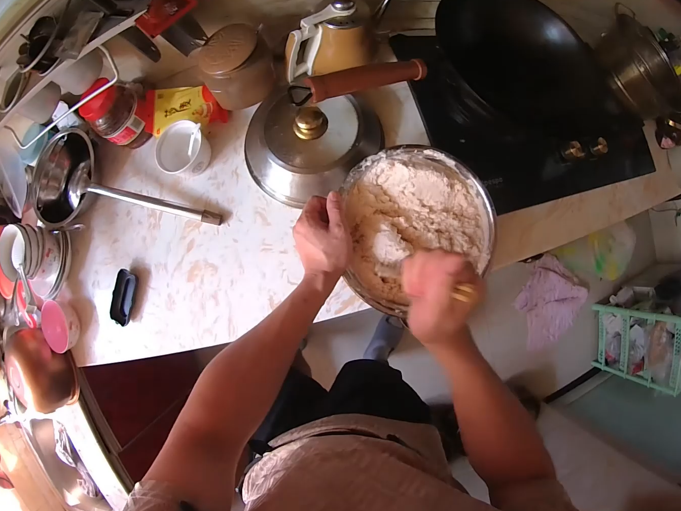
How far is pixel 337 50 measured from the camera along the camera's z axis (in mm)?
445

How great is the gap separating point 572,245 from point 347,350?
3.320ft

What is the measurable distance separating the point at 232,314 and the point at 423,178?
1.251ft

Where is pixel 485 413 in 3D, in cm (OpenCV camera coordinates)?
(14.7, 16.4, 26.7)

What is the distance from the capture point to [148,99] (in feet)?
1.600

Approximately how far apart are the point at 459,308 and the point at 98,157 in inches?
30.52

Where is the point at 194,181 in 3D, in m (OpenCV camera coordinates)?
(-0.269, -0.134, 0.518)

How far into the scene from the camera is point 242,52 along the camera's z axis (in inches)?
14.95

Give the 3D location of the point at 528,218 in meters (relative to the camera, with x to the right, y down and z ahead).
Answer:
(0.358, -0.070, 0.514)

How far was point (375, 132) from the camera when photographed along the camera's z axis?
1.644ft

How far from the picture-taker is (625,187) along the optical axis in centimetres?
46.4

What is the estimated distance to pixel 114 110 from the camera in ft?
1.385

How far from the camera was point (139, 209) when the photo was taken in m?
0.526

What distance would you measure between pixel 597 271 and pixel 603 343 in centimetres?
34.4

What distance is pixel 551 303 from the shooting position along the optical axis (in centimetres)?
105.4

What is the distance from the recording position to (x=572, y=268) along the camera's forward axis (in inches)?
40.48

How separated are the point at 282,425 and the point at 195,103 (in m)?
0.613
